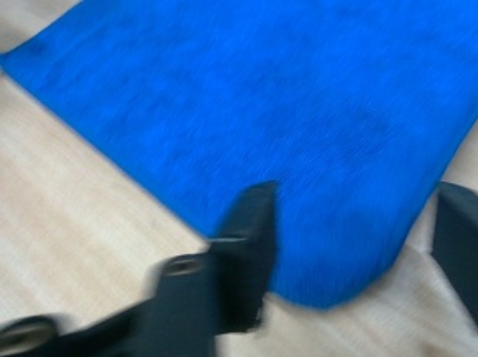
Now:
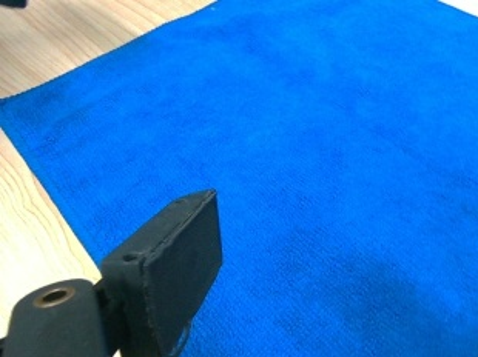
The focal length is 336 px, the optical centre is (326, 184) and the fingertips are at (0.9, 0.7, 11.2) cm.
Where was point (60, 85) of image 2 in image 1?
[49, 34]
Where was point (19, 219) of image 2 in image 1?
[42, 145]
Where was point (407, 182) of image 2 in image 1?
[371, 51]
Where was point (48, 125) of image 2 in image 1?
[47, 68]
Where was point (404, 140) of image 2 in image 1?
[365, 17]
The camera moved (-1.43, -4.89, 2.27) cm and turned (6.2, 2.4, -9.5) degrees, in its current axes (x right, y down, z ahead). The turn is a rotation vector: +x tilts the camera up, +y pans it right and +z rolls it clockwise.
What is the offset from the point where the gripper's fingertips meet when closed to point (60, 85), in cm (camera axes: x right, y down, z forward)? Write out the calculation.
Match in image 1: (49, 34)
Lens distortion: small
With the camera's turn undone = (49, 34) rotated by (-6.2, -2.4, 9.5) degrees = (65, 28)
Parallax in y = 28 - 85 = -57 px
Pixels from centre = 28 - 184 = -156 px
Depth = (focal length * move down - pixels from centre * move ahead) / parallax = (336 * (-4.89) - (-156) * 2.27) / (-57) = (-1643.04 - (-354.12)) / (-57) = -1288.92 / (-57) = 22.6 cm
Right of the camera: about -18.1 cm
Down from the camera: about -6.7 cm
Offset = (right, down, depth) - fingertips = (-18.1, -6.7, 22.6) - (0.9, 0.7, 11.2) = (-19.0, -7.4, 11.4) cm
Between the fingers? no
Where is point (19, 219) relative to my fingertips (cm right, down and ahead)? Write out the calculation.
Match in image 1: (42, 145)
Lens distortion: small
With the camera's turn undone = (42, 145) rotated by (-6.2, -2.4, 9.5) degrees = (29, 132)
Parallax in y = 132 - 219 = -87 px
Pixels from centre = 132 - 184 = -52 px
Depth = (focal length * move down - pixels from centre * move ahead) / parallax = (336 * (-4.89) - (-52) * 2.27) / (-87) = (-1643.04 - (-118.04)) / (-87) = -1525 / (-87) = 17.5 cm
Right of the camera = (x - centre x) * depth / focal length = (19 - 326) * 17.5 / 336 = -16.0 cm
Down from the camera = (y - centre y) * depth / focal length = (219 - 184) * 17.5 / 336 = 1.8 cm
Offset = (right, down, depth) - fingertips = (-16.0, 1.8, 17.5) - (0.9, 0.7, 11.2) = (-16.9, 1.1, 6.3) cm
Between the fingers? no
